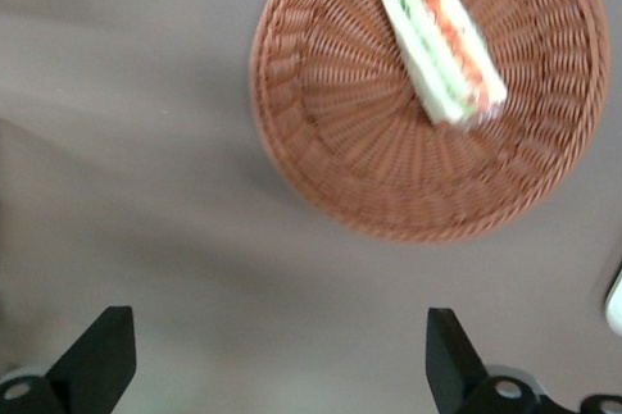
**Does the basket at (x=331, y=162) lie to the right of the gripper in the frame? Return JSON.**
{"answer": true}

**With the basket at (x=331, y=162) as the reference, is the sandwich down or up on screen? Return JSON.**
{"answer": "up"}

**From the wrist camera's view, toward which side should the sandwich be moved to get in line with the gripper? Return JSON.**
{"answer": "left"}

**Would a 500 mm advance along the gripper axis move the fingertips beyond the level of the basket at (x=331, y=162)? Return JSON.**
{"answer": true}

